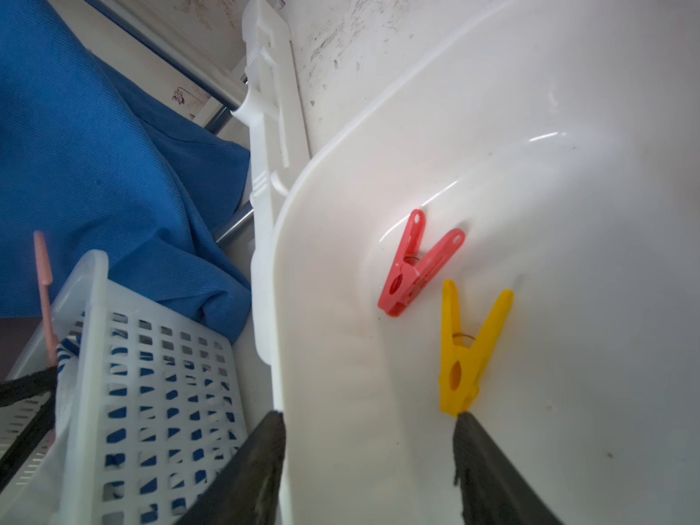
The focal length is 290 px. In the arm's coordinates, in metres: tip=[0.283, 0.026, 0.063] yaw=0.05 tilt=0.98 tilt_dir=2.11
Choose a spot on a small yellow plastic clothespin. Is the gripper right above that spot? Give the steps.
Small yellow plastic clothespin: pixel (463, 362)
Going straight down, the gripper lands at: (436, 414)
Gap right in the image ≈ 0.018 m
Gap up in the image ≈ 0.021 m
Image right, in the arm's axes = (cos(yaw), sin(yaw)) = (cos(0.05), sin(0.05)) = (0.999, 0.050)
Image up, in the arm's axes = (-sin(yaw), cos(yaw)) = (-0.050, 0.999)
Move = gap right × image right + gap up × image up = 0.018 × (0.999, 0.050) + 0.021 × (-0.050, 0.999) = (0.017, 0.022) m
New position = tip + move = (0.283, 0.026) + (0.017, 0.022) = (0.300, 0.048) m
Length of the move = √(0.017² + 0.022²) = 0.028 m
Lined up (within 0.02 m)? 0.028 ≥ 0.02, so no
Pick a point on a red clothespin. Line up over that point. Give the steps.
Red clothespin: pixel (411, 272)
Going straight down, the gripper lands at: (436, 414)
Gap right in the image ≈ -0.004 m
Gap up in the image ≈ 0.063 m
Image right, in the arm's axes = (cos(yaw), sin(yaw)) = (cos(0.05), sin(0.05)) = (0.999, 0.050)
Image up, in the arm's axes = (-sin(yaw), cos(yaw)) = (-0.050, 0.999)
Move = gap right × image right + gap up × image up = -0.004 × (0.999, 0.050) + 0.063 × (-0.050, 0.999) = (-0.007, 0.063) m
New position = tip + move = (0.283, 0.026) + (-0.007, 0.063) = (0.276, 0.089) m
Length of the move = √((-0.007)² + 0.063²) = 0.063 m
Lined up to begin with (within 0.02 m)? 0.063 ≥ 0.02, so no
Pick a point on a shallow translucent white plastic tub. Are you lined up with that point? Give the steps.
Shallow translucent white plastic tub: pixel (583, 132)
Going straight down, the gripper lands at: (436, 414)
Gap right in the image ≈ 0.080 m
Gap up in the image ≈ 0.110 m
Image right, in the arm's axes = (cos(yaw), sin(yaw)) = (cos(0.05), sin(0.05)) = (0.999, 0.050)
Image up, in the arm's axes = (-sin(yaw), cos(yaw)) = (-0.050, 0.999)
Move = gap right × image right + gap up × image up = 0.080 × (0.999, 0.050) + 0.110 × (-0.050, 0.999) = (0.074, 0.114) m
New position = tip + move = (0.283, 0.026) + (0.074, 0.114) = (0.357, 0.140) m
Length of the move = √(0.074² + 0.114²) = 0.136 m
Lined up (within 0.02 m)? 0.136 ≥ 0.02, so no
